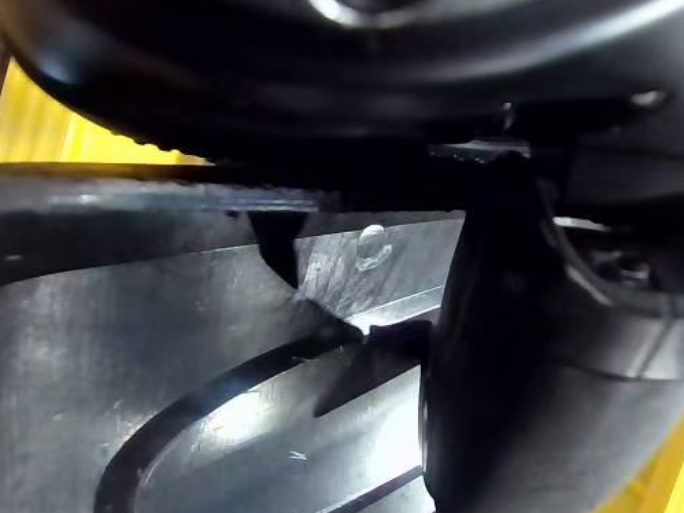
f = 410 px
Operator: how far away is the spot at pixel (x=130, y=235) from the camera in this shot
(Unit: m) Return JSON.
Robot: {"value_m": 0.060}
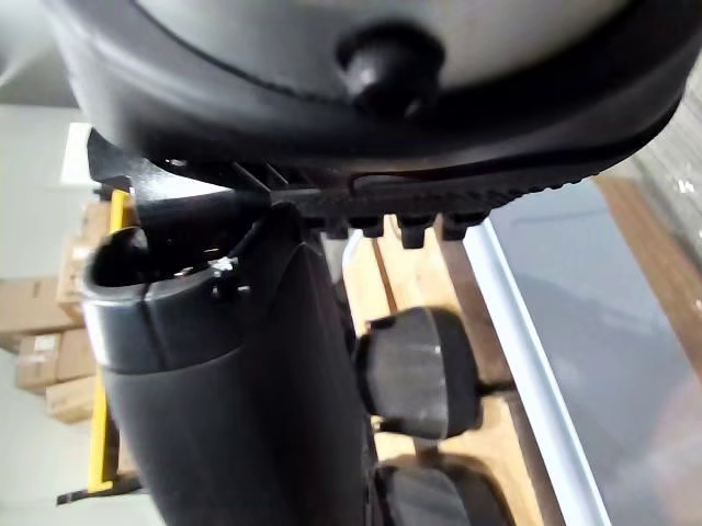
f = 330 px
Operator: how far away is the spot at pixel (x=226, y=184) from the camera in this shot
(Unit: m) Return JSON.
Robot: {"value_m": 0.060}
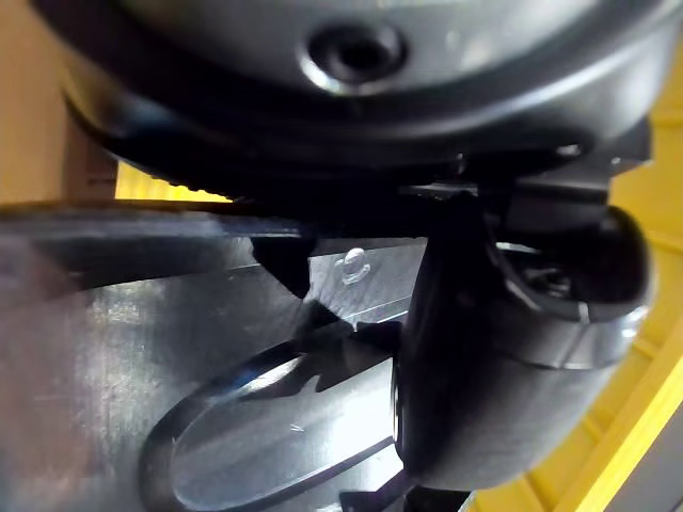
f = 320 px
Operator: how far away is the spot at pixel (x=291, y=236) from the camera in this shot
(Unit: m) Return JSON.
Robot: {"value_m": 0.071}
